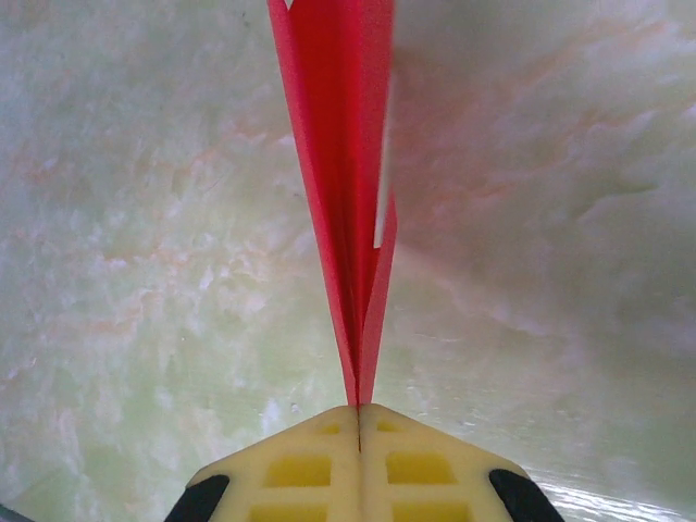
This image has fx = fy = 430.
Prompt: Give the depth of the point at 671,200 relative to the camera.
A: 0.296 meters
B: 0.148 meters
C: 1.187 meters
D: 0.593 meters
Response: B

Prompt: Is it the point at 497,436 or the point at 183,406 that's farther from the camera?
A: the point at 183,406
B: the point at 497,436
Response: A

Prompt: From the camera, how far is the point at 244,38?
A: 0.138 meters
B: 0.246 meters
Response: B

